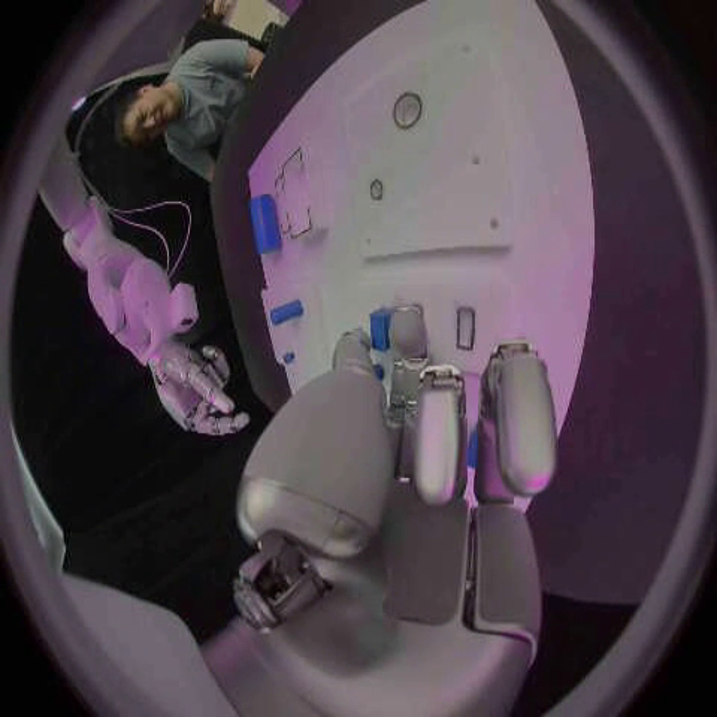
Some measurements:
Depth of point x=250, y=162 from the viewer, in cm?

Close to 25.2 centimetres.

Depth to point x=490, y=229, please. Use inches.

That's 3.7 inches.

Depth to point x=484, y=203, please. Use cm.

Depth: 9.0 centimetres.

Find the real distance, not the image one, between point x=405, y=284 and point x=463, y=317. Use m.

~0.047 metres

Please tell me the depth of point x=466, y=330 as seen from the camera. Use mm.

Close to 124 millimetres.

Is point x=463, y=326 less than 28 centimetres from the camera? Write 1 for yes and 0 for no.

1

